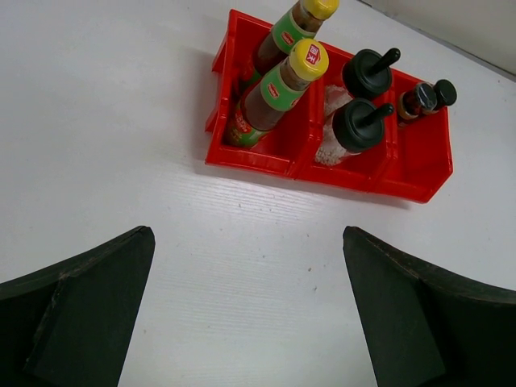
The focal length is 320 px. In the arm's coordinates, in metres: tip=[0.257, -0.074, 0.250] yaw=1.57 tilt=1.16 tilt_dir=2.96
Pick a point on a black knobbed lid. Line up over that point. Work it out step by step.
Black knobbed lid: at (366, 74)
Spot straight below the gripper: (177, 257)
Error right in the image ≈ 0.204 m
Error up in the image ≈ 0.223 m
Image right, in the arm's axes = (cos(yaw), sin(yaw)) = (cos(1.57), sin(1.57)) = (0.001, 1.000)
Image up, in the arm's axes = (-sin(yaw), cos(yaw)) = (-1.000, 0.001)
Move = error right × image right + error up × image up = 0.204 × (0.001, 1.000) + 0.223 × (-1.000, 0.001) = (-0.223, 0.204) m
New position = tip + move = (0.257, -0.074) + (-0.223, 0.204) = (0.034, 0.130) m
Distance to move = √((-0.223)² + 0.204²) = 0.302 m
Lined up before the move (within 0.02 m)? 0.302 ≥ 0.02, so no
